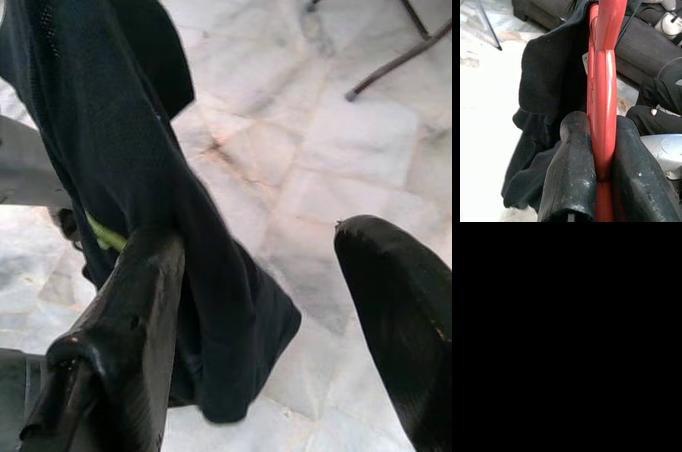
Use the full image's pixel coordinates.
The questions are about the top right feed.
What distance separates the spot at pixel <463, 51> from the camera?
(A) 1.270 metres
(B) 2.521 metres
(A) 1.270 metres
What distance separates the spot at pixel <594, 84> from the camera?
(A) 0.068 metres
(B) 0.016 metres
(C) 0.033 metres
(A) 0.068 metres
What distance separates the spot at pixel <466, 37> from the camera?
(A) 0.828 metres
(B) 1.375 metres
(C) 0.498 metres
(B) 1.375 metres
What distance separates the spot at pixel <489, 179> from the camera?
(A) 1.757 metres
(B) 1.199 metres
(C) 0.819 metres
(C) 0.819 metres
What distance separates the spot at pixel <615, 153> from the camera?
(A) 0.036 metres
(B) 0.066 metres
(B) 0.066 metres
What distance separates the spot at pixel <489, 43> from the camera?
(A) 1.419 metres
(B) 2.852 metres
(A) 1.419 metres
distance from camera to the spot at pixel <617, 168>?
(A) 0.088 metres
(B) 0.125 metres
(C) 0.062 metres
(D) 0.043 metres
(C) 0.062 metres
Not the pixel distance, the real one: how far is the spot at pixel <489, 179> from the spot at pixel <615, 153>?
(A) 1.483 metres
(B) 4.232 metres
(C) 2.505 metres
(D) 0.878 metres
(D) 0.878 metres
